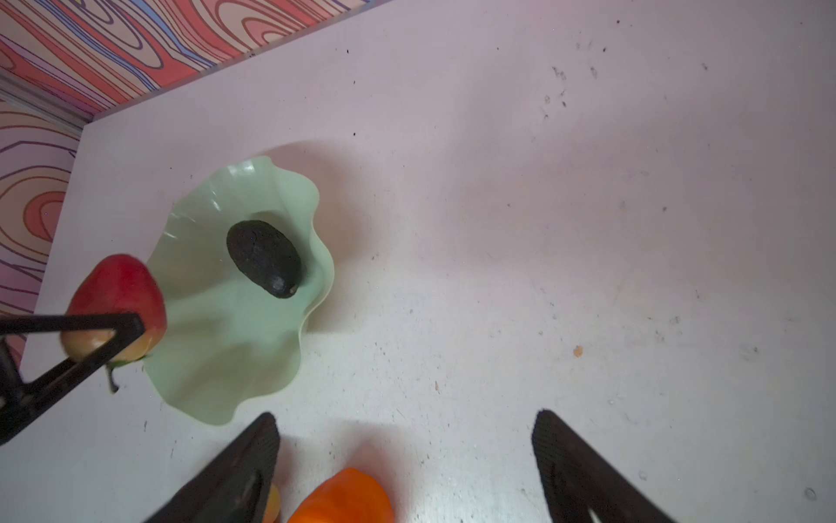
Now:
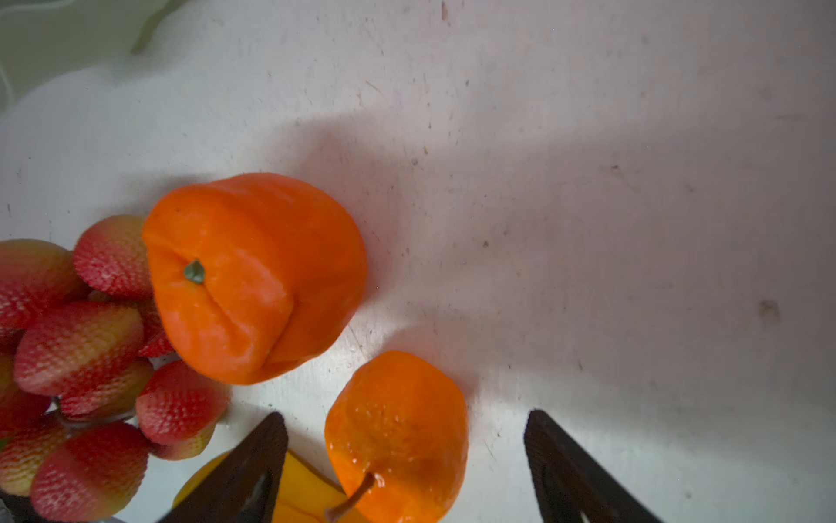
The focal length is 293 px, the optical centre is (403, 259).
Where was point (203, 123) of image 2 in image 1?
[301, 406]
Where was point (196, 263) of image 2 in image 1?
out of view
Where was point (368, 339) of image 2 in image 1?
out of view
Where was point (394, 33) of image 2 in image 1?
[413, 388]
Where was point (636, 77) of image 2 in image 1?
[526, 442]
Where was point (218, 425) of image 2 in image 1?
out of view
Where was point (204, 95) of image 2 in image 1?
[305, 390]
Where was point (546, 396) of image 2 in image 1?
out of view
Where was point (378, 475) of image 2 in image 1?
out of view
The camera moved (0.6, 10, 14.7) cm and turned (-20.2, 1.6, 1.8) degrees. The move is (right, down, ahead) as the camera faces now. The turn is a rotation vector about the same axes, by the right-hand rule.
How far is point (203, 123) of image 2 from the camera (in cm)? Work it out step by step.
Same point in image 1: (301, 406)
Lens distortion: small, but non-square pixels can throw off triangulation
Depth by eye ≈ 16.0 cm
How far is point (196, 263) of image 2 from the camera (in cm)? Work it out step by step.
Same point in image 1: out of view, so can't triangulate
Depth by eye ≈ 9.0 cm
